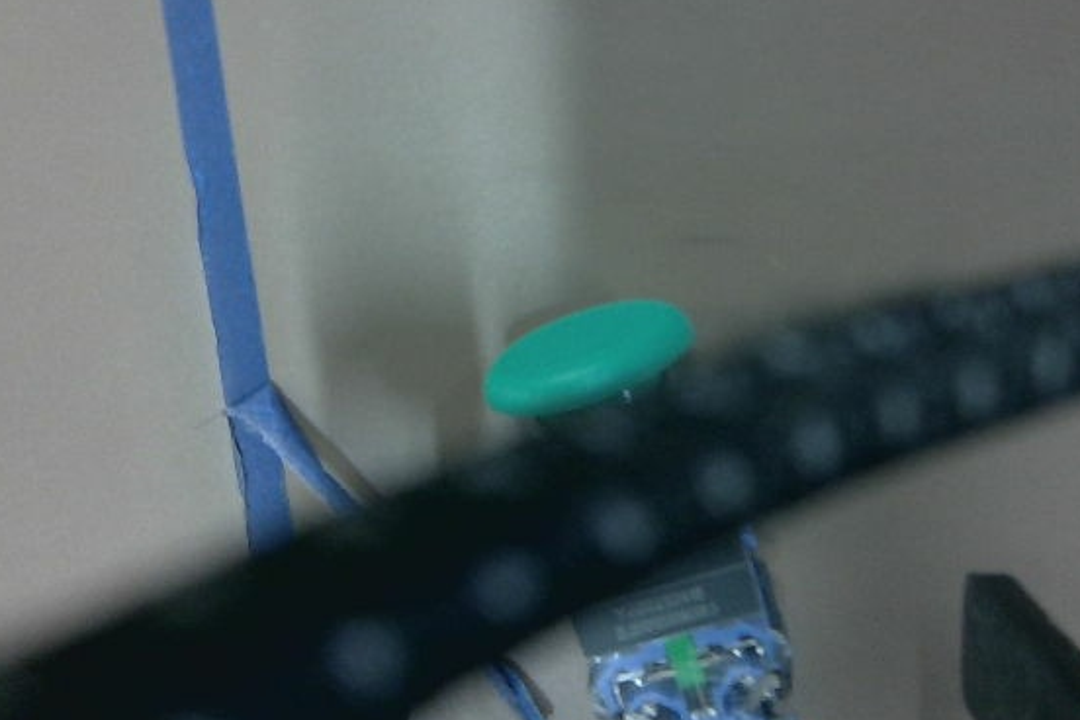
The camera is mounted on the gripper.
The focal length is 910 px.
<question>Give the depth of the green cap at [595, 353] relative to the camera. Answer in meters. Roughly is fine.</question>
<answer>about 0.16 m</answer>
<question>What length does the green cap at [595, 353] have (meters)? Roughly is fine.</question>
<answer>about 0.04 m</answer>
